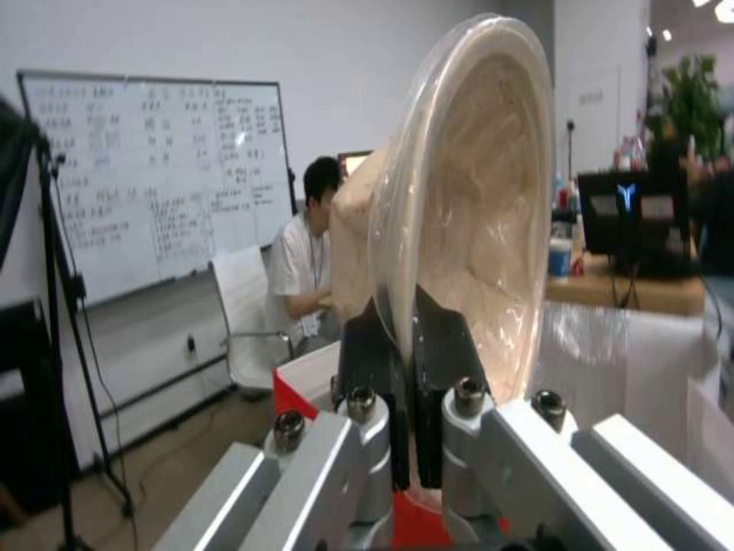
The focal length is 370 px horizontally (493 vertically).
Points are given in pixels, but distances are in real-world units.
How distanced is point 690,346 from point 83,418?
102.24 inches

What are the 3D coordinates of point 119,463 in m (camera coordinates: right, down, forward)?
(-1.435, 0.809, 2.147)

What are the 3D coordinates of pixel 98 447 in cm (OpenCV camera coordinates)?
(-152.6, 72.3, 210.0)

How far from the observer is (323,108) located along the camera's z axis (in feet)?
9.468

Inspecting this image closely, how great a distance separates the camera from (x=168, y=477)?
6.563ft

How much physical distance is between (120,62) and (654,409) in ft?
8.123

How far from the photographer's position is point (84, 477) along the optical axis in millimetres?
2056

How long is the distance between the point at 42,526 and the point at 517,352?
8.098ft

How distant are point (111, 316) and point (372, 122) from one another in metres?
2.239

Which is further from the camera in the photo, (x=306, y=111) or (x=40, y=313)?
(x=306, y=111)

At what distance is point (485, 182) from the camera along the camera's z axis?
18.1 cm

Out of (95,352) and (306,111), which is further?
(306,111)

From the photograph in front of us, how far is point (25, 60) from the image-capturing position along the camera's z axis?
172.8 cm

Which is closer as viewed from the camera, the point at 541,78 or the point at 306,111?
the point at 541,78

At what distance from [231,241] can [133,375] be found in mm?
841

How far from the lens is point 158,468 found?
2.069m

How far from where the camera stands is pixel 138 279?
2.080 m

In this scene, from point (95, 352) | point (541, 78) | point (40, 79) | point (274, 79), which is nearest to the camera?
point (541, 78)

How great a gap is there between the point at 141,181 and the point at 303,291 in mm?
1102

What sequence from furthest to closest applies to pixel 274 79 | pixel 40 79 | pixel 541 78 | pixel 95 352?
1. pixel 274 79
2. pixel 95 352
3. pixel 40 79
4. pixel 541 78

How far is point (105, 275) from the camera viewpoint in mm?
1972

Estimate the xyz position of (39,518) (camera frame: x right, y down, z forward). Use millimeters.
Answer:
(-1640, 905, 1855)

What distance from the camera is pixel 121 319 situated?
2.164 m
